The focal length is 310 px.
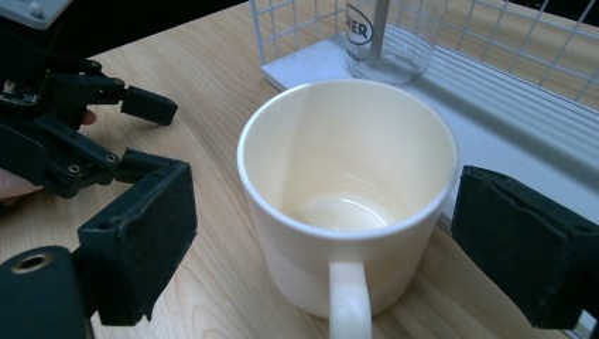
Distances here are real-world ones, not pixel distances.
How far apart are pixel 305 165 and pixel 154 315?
117 millimetres

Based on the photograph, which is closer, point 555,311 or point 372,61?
point 555,311

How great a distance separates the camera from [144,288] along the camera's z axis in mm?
68

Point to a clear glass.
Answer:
(396, 36)

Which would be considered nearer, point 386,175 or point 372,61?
point 386,175

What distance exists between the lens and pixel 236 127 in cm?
26.4

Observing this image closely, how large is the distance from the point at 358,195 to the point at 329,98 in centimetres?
6.5

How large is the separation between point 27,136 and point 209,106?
146 mm

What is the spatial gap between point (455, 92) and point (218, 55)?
0.249 metres

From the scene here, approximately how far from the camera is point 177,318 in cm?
16.6

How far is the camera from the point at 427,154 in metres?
0.135

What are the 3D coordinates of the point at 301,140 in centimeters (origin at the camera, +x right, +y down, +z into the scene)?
(0.1, -1.5, 16.0)

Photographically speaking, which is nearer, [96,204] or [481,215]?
[481,215]

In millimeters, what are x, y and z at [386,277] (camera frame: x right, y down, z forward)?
(33, 41, 117)

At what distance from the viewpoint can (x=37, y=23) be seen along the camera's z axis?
159mm

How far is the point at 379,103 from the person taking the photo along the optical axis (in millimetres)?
148

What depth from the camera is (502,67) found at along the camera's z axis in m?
0.286

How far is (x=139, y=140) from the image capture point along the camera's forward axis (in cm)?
26.4
